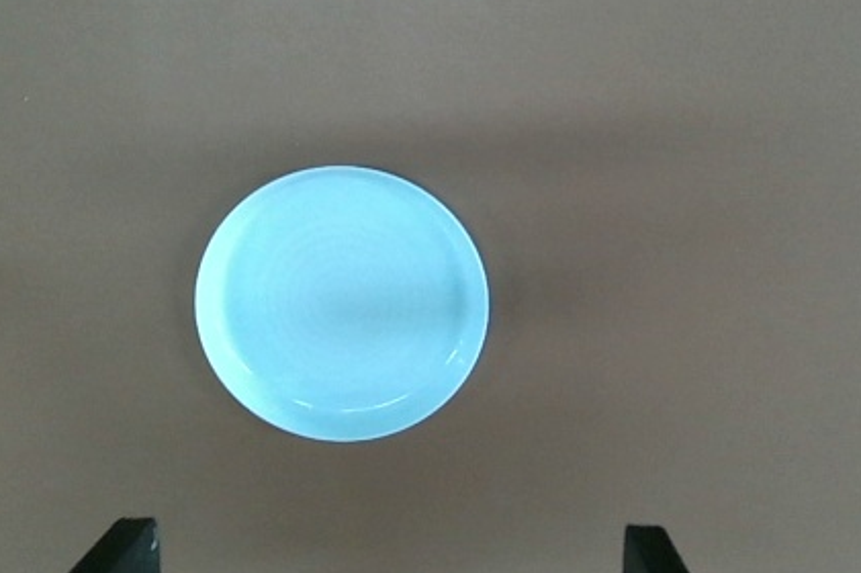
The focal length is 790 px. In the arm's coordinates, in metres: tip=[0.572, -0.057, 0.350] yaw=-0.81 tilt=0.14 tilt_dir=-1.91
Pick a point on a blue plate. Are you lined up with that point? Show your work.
Blue plate: at (344, 301)
Spot straight below the gripper: (391, 215)
Gap right in the image ~ -0.033 m
Gap up in the image ~ -0.057 m
Image right, in the arm's axes = (cos(yaw), sin(yaw)) = (cos(-0.81), sin(-0.81)) = (0.689, -0.724)
Image up, in the arm's axes = (-sin(yaw), cos(yaw)) = (0.724, 0.689)
Move = gap right * image right + gap up * image up = -0.033 * (0.689, -0.724) + (-0.057) * (0.724, 0.689) = (-0.064, -0.015) m
Goal = tip + move = (0.572, -0.057) + (-0.064, -0.015) = (0.508, -0.072) m
Distance to move = sqrt((-0.064)**2 + (-0.015)**2) = 0.066 m
Lined up (within 0.02 m)? 0.066 >= 0.02, so no
